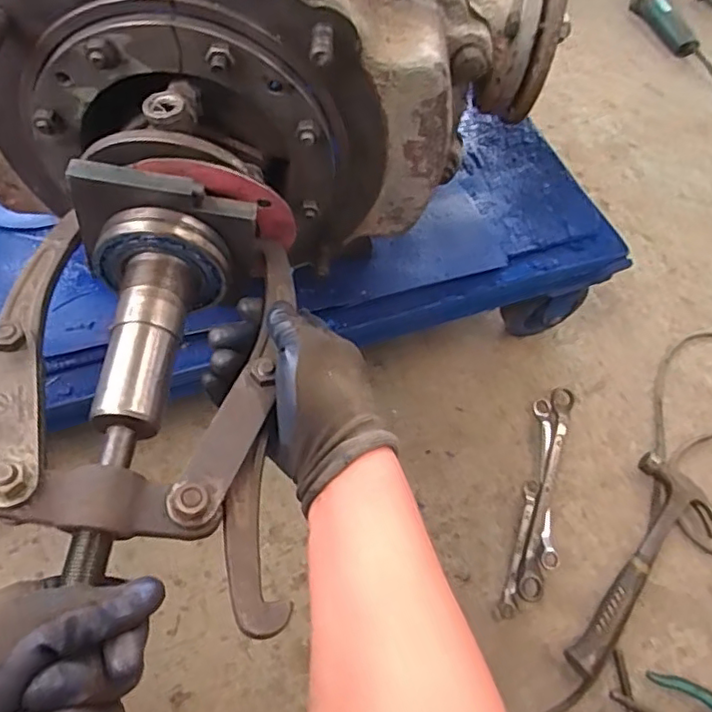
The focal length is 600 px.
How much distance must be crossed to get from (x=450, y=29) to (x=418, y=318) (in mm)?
355

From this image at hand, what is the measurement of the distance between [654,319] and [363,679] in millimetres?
956

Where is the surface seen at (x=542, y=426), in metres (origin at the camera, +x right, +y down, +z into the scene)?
(0.283, 0.107, 0.923)

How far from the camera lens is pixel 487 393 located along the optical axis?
3.130 ft

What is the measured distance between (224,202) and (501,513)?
2.052 ft

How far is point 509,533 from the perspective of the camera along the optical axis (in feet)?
2.77

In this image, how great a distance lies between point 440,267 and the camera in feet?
2.53

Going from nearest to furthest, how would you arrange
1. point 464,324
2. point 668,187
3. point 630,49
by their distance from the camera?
1. point 464,324
2. point 668,187
3. point 630,49

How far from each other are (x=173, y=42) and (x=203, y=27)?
0.02 m

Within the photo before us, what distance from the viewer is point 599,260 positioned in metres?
0.82

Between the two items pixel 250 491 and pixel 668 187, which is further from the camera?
pixel 668 187

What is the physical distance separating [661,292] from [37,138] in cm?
103.2

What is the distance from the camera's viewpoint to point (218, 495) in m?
0.36

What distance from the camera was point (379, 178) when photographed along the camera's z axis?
53.6 cm

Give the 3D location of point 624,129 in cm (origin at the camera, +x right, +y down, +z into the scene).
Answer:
(59.4, -50.2, 132.4)

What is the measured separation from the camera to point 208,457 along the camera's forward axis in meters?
0.37

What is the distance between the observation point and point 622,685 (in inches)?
29.91

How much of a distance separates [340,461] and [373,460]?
20mm

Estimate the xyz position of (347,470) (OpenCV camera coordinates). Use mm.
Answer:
(-5, 70, 367)

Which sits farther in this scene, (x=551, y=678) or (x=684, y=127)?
(x=684, y=127)

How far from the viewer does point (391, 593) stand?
12.32 inches

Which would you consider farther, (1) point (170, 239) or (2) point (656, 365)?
(2) point (656, 365)

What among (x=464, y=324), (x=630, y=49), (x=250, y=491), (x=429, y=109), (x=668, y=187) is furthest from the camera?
(x=630, y=49)
